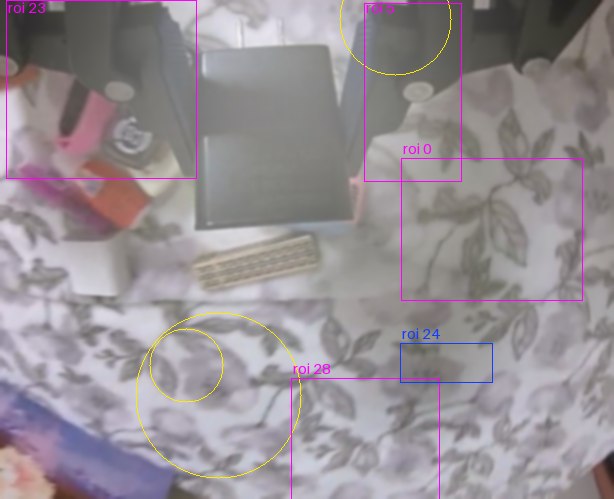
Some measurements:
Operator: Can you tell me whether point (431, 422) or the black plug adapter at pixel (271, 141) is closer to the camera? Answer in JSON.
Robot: {"result": "black plug adapter at pixel (271, 141)"}
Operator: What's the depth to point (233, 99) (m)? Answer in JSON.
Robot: {"result_m": 0.100}
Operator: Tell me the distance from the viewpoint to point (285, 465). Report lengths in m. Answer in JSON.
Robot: {"result_m": 0.360}
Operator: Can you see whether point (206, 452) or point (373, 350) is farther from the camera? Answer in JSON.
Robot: {"result": "point (206, 452)"}
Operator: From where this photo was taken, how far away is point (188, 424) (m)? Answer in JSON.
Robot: {"result_m": 0.336}
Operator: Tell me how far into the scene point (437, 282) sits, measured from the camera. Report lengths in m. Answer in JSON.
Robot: {"result_m": 0.260}
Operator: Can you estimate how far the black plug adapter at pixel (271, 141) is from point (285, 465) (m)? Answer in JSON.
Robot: {"result_m": 0.357}
